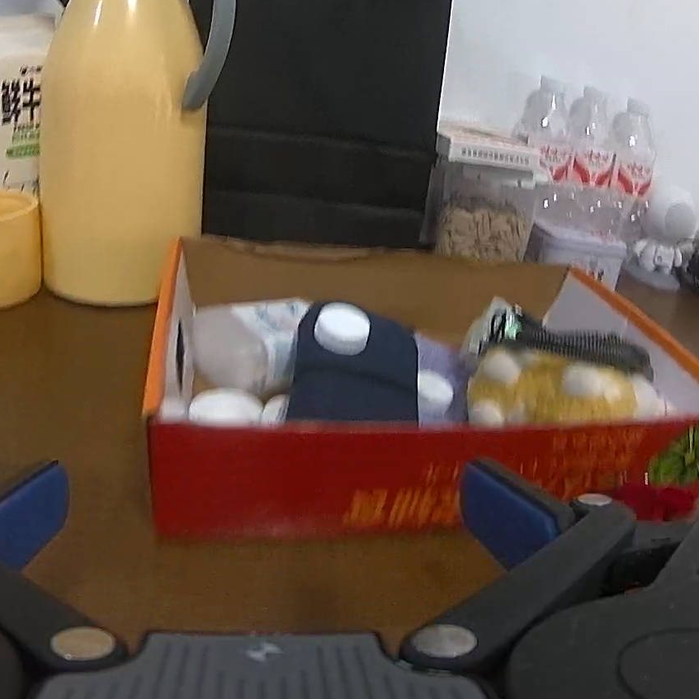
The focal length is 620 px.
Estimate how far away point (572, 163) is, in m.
0.646
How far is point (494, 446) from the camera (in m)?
0.253
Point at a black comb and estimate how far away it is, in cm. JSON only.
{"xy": [592, 347], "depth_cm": 29.1}
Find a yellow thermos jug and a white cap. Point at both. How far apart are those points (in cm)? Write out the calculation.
Yellow thermos jug: at (125, 133), depth: about 43.7 cm
White cap: at (338, 327), depth: about 33.2 cm
Gap in the image plane: about 20.1 cm
Depth gap = 43.7 - 33.2 = 10.5 cm
Total distance = sqrt(gap in the image plane^2 + depth gap^2) = sqrt(20.1^2 + 10.5^2) = 22.7 cm
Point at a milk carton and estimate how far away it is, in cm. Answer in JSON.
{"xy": [12, 108], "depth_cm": 50.2}
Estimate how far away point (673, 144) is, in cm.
67.8
